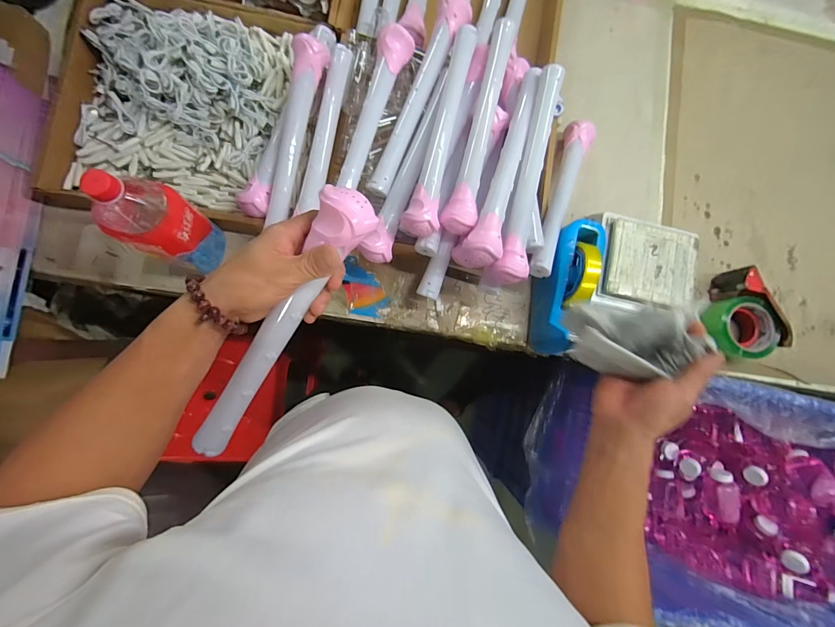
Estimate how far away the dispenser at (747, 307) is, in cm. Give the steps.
Endpoints: (717, 274), (765, 357)
Actual size ≈ 16.7 cm
Size in pixels = √((765 - 717)² + (357 - 274)²) = 96 px
Focal length ≈ 360 px
Depth = focal length · actual size / size in pixels = 360 · 16.7 / 96 = 62.6 cm
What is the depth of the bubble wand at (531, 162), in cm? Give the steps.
Endpoints: (563, 68), (504, 285)
Actual size ≈ 32.1 cm
Size in pixels = √((563 - 504)² + (285 - 68)²) = 225 px
Depth = focal length · actual size / size in pixels = 360 · 32.1 / 225 = 51.4 cm
